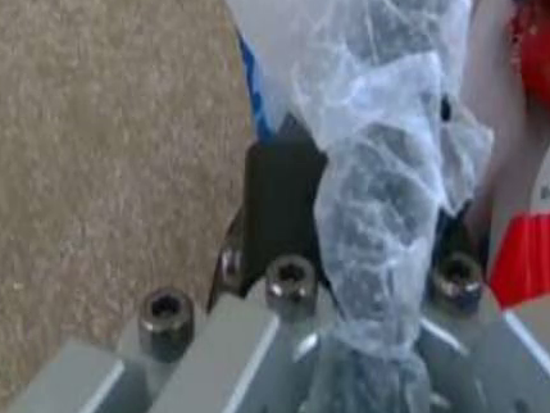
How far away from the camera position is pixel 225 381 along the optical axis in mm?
82

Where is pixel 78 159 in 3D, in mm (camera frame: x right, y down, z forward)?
(-120, -22, 382)

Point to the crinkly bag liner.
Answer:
(385,89)

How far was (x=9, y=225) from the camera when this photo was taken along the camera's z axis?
0.364 meters

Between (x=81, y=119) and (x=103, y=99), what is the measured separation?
1.7cm

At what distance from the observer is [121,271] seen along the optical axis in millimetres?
376

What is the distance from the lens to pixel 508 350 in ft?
0.301

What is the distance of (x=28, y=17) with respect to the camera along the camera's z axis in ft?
1.284

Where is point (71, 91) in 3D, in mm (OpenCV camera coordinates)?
(-127, -54, 389)

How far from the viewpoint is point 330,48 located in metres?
0.119

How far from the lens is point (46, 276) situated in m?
0.364

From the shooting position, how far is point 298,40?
12.6 centimetres

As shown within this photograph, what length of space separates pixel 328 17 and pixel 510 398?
0.198ft

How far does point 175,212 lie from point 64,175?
68 mm
